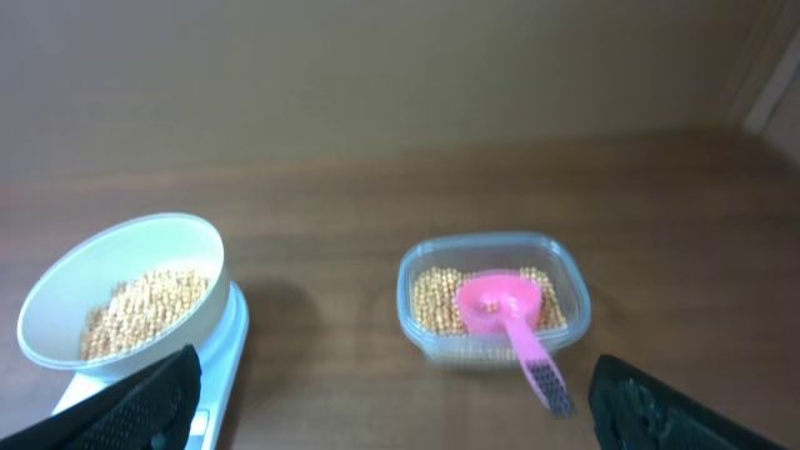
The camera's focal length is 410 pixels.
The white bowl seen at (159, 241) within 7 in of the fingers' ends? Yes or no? No.
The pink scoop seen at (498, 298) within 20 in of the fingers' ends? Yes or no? Yes.
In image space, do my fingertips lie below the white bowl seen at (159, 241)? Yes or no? Yes.
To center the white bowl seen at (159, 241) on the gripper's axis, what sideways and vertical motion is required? Left: 9.8 in; down: 4.7 in.
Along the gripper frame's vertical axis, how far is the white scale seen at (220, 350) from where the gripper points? Down: 7.6 in.
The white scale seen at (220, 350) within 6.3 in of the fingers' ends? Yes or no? No.
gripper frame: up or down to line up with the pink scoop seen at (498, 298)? Down.
